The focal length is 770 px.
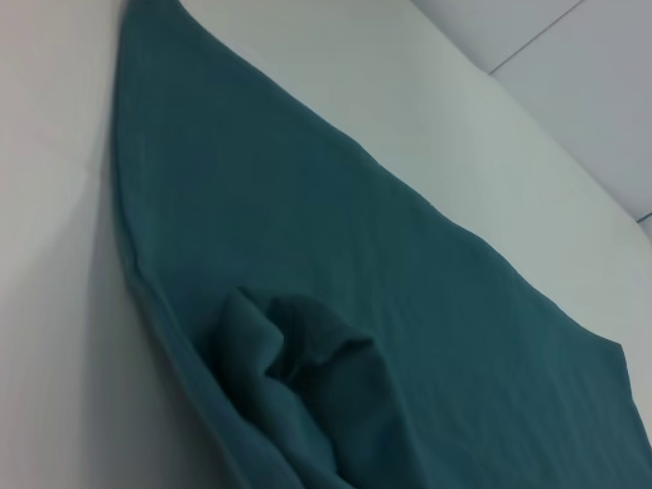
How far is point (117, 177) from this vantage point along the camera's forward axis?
32.5 cm

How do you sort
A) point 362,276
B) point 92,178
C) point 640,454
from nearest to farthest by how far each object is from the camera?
point 92,178 < point 362,276 < point 640,454

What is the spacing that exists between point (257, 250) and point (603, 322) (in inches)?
18.84

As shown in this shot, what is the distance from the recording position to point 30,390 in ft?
0.775

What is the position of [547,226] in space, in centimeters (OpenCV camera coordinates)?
(22.0, -1.8, 77.6)

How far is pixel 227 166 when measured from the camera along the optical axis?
15.24 inches

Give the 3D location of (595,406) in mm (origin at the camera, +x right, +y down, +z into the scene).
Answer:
(205, 124, 593)

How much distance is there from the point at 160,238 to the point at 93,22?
0.422 ft

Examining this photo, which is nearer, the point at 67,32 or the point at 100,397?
the point at 100,397

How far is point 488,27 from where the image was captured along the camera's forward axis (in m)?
0.890

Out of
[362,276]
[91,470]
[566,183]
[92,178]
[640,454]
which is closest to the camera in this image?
[91,470]

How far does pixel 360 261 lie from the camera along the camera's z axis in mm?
440

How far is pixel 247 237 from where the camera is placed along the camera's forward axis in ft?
1.202

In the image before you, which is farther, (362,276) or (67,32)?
(362,276)

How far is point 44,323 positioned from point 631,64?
85.5cm

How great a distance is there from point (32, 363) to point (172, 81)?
0.194 meters

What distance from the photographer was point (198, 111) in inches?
15.60

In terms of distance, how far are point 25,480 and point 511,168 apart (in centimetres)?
65.1

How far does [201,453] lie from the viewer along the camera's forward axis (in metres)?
0.273

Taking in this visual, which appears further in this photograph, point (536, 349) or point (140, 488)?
point (536, 349)

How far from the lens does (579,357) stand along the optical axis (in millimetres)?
625

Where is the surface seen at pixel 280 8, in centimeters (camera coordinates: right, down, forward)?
(-3.3, -17.1, 56.3)

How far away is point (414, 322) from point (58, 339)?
0.788 feet
